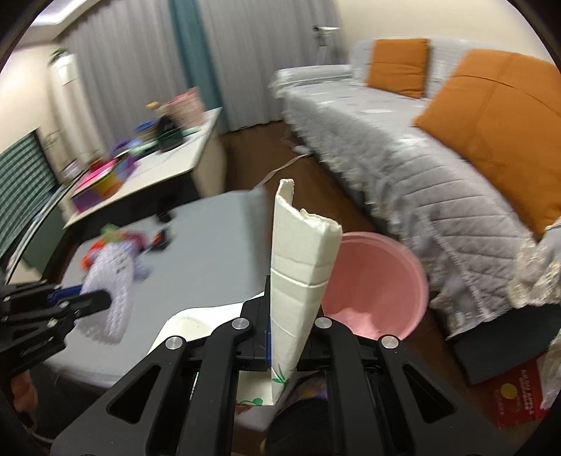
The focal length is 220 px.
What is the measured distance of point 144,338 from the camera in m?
0.29

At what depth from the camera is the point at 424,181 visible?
0.39 metres

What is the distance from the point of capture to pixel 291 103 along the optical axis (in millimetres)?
1345

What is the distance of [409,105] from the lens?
0.69m

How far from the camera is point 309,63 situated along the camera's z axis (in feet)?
5.82

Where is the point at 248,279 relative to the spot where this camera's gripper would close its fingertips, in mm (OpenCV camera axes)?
(-56, 46, 226)

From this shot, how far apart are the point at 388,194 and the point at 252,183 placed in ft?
2.73

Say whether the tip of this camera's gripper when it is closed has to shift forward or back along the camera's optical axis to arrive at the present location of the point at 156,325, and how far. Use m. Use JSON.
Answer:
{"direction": "forward", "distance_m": 0.177}

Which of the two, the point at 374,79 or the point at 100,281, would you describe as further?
the point at 374,79

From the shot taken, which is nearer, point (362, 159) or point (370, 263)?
point (370, 263)

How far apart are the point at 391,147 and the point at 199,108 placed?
91.7 centimetres

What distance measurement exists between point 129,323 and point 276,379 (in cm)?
39.7

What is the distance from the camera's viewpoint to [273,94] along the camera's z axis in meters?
1.96

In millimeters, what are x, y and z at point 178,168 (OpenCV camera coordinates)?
(-287, -176, 542)

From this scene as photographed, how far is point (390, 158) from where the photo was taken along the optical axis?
495 millimetres

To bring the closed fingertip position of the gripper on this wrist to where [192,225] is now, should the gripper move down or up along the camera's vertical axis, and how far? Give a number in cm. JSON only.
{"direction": "up", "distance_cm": 4.8}

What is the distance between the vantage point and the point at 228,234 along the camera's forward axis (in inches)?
17.61

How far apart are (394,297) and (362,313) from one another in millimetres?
170

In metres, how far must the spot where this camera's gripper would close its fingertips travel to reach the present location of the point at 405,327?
0.29

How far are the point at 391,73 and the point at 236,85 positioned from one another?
155.3cm

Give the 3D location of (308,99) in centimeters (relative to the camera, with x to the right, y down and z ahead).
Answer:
(14.8, -71.0, 100.4)

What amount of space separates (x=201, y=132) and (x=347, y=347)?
37.70 inches

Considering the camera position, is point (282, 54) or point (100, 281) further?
point (282, 54)

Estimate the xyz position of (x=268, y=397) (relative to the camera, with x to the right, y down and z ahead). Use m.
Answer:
(-0.005, 0.071, 0.071)

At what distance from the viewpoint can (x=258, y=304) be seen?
0.10 m

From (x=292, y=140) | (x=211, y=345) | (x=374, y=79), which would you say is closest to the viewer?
(x=211, y=345)

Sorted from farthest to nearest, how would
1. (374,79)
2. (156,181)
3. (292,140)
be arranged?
1. (292,140)
2. (374,79)
3. (156,181)
